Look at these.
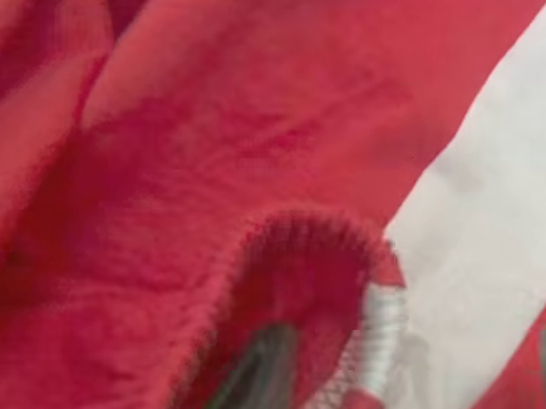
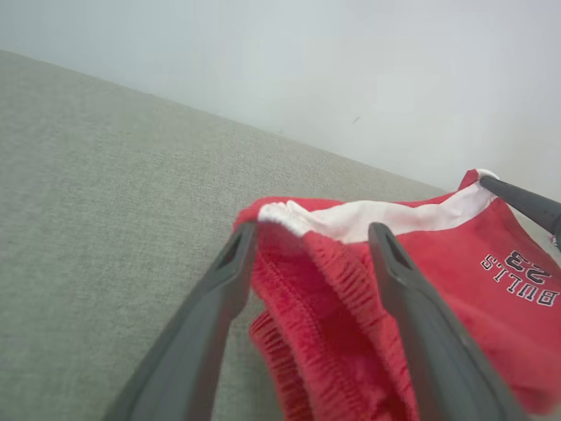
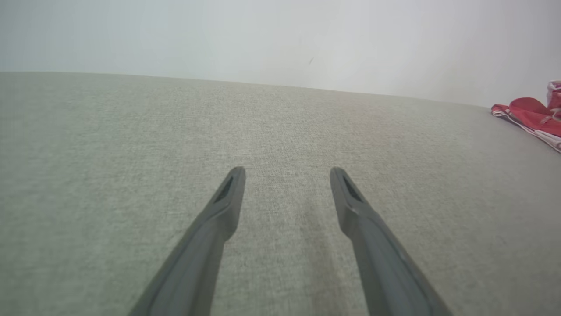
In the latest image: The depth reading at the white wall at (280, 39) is 44.5 cm.
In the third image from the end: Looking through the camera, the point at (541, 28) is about 15.7 cm away.
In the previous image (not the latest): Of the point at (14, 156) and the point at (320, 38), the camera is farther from the point at (320, 38).
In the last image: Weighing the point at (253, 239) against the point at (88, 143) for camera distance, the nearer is the point at (253, 239).
